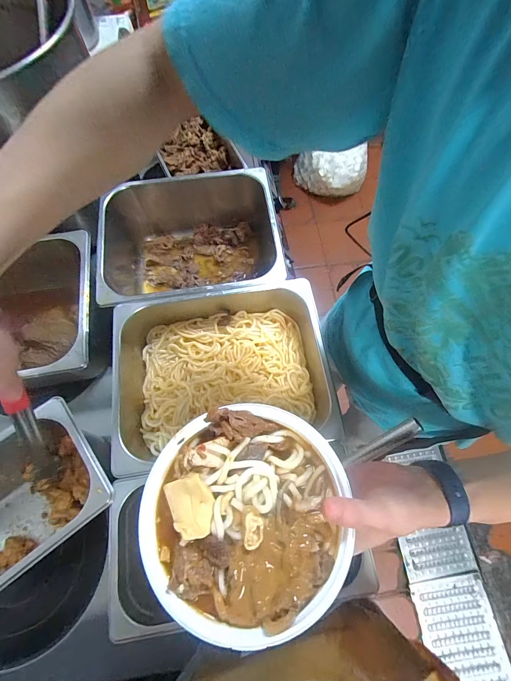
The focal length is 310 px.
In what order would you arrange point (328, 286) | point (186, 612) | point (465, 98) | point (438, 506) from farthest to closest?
point (328, 286) → point (438, 506) → point (186, 612) → point (465, 98)

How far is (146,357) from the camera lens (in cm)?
55.3

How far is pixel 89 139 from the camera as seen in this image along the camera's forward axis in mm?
246

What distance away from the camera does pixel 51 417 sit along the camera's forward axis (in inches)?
17.33

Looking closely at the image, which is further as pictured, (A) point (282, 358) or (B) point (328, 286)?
(B) point (328, 286)

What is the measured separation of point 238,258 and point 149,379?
332 mm

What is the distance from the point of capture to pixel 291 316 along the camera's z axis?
1.848 feet

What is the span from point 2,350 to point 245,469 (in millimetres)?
226

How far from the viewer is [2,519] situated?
0.525m

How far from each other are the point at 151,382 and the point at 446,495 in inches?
17.42

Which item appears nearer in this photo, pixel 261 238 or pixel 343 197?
pixel 261 238

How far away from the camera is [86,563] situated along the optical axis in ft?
1.684

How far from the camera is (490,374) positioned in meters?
0.278

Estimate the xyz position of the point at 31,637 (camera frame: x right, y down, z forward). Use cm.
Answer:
(-34.2, 45.4, 47.3)

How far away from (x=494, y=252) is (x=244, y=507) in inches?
10.42

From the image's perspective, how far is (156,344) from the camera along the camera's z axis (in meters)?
0.550

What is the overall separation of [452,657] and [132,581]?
4.900 ft

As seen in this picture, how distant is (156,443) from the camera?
1.577 ft

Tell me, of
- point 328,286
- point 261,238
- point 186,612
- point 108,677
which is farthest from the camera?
point 328,286

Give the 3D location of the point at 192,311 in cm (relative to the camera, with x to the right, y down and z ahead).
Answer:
(-11.1, -5.1, 54.2)

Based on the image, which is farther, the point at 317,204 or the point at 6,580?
the point at 317,204

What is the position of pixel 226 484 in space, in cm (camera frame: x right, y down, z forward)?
(-2.4, 12.1, 26.0)

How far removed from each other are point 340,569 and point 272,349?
0.348 meters
